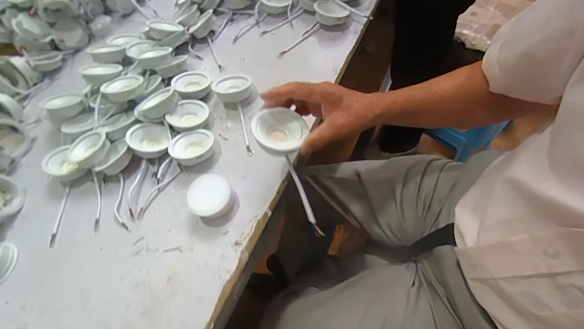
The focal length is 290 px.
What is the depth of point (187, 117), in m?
0.505
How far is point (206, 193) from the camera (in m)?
0.412
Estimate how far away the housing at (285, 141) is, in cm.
37.0
